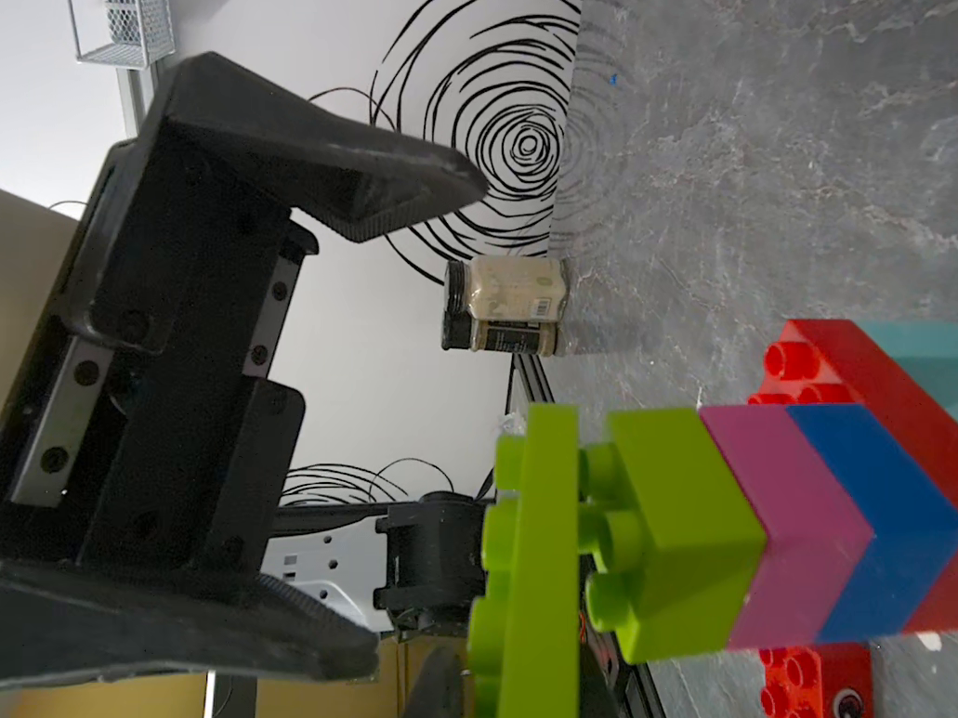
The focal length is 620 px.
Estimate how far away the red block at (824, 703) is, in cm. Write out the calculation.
Real span: about 3.5 cm
Opposite edges: (762, 708), (872, 701)
Span in the image = sqrt((872 - 762)^2 + (708 - 701)^2) = 110 px
Distance from the camera = focal length * real span / span in the image = 620 * 3.5 / 110 = 19.7 cm
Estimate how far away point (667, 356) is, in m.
0.357
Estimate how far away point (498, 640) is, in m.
0.084
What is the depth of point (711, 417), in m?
0.124
